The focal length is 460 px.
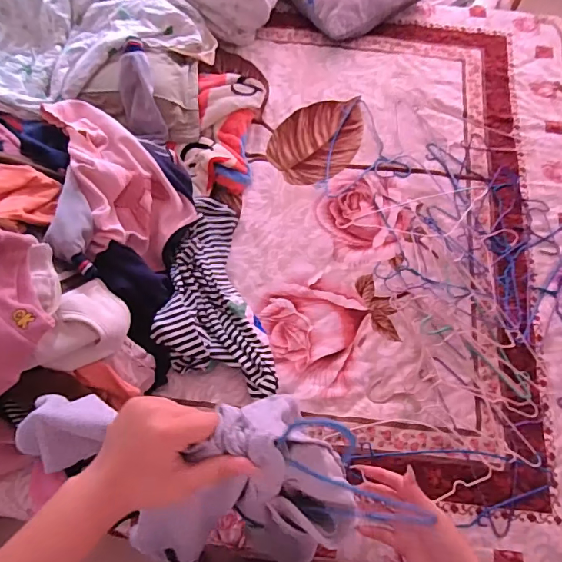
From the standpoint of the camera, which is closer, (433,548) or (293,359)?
(433,548)

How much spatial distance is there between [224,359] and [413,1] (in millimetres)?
1388

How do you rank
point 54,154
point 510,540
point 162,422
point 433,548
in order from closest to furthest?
1. point 162,422
2. point 433,548
3. point 510,540
4. point 54,154

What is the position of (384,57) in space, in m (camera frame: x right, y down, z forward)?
(0.333, -0.723, 1.595)

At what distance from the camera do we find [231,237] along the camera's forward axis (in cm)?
118.3

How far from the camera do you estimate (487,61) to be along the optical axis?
1.602 metres

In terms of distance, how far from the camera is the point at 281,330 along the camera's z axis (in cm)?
106.6

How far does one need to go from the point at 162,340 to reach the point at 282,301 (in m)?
0.302

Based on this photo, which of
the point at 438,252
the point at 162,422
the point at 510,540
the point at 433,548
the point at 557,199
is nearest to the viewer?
the point at 162,422

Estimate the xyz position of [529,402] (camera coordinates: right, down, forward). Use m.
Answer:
(0.558, 0.278, 1.029)

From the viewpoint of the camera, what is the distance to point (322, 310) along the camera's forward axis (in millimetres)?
1102

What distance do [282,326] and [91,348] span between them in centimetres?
42.9

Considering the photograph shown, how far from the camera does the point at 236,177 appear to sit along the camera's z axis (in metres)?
1.260

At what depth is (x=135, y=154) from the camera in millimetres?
1051

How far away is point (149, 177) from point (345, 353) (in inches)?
23.57

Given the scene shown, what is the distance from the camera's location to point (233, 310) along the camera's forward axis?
1030mm

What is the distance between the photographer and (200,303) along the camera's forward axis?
1052mm

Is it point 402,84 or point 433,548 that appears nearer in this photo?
point 433,548

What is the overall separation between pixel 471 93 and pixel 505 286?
702 millimetres

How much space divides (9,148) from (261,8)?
2.852 ft

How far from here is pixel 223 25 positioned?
1.482 m

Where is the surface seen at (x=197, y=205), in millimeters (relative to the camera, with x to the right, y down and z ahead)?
(-213, -184, 1160)

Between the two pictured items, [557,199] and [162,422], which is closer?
[162,422]
